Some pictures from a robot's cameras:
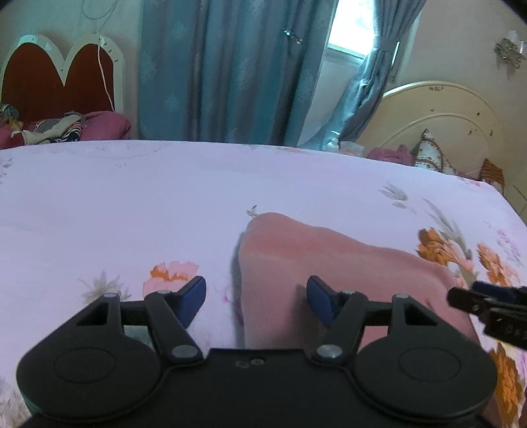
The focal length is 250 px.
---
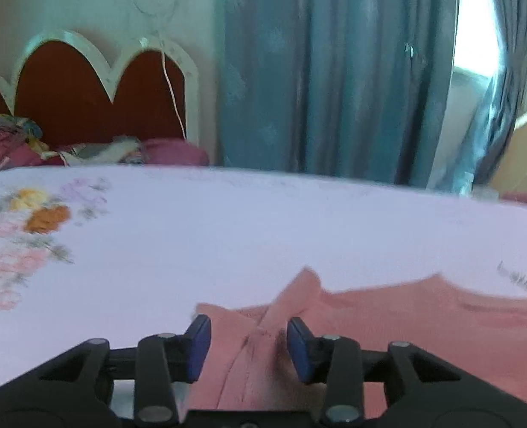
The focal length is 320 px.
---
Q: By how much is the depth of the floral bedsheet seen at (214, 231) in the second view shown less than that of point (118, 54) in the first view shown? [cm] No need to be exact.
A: 54 cm
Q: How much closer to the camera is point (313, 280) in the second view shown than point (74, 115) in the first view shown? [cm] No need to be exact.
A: 69 cm
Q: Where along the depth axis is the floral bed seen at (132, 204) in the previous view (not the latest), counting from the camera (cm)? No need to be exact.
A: Approx. 26 cm
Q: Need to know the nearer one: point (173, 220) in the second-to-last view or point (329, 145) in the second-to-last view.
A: Point (173, 220) in the second-to-last view
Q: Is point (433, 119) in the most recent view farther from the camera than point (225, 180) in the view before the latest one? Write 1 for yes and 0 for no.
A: 1
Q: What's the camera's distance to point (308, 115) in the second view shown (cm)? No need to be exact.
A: Approx. 114 cm
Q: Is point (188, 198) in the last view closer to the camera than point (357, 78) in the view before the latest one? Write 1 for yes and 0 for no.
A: 1
